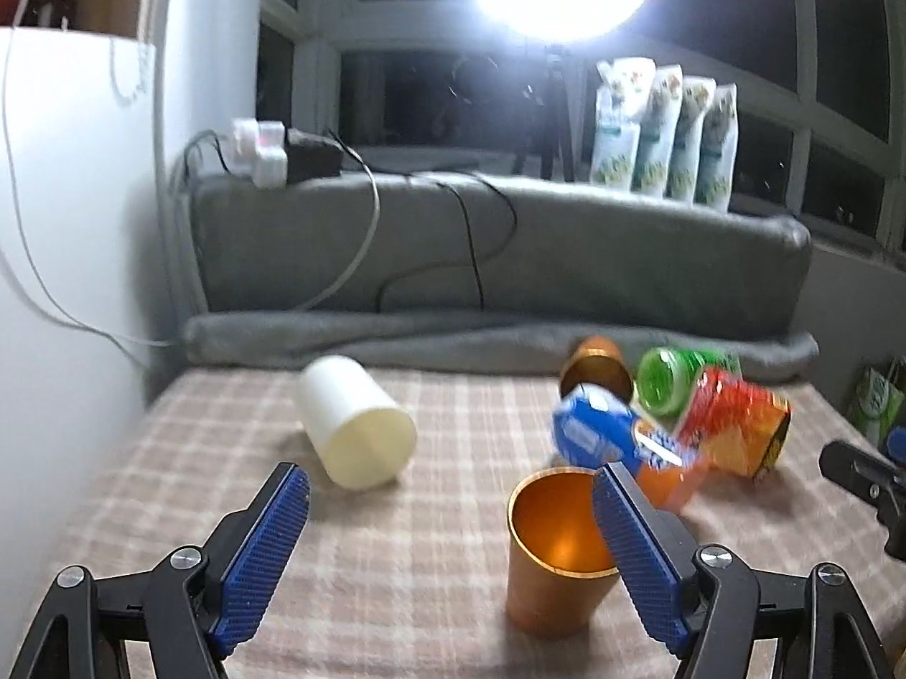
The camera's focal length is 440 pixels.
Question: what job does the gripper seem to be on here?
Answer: It seems to be picking up or sorting cups and drink containers on a table.

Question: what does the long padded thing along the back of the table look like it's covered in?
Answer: Soft grey fabric

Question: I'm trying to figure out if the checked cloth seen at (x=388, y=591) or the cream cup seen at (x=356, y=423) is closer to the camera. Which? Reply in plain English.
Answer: Comparing how far the checked cloth seen at (x=388, y=591) and the cream cup seen at (x=356, y=423) are from the camera, the nearer is the checked cloth.

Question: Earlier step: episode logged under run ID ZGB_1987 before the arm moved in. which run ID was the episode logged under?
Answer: The episode was logged under run ID ZGB_1987.

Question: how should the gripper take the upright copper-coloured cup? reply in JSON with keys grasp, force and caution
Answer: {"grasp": "close both fingers around the outer sides", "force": "gentle", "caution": "avoid bumping the blue and orange item next to it"}

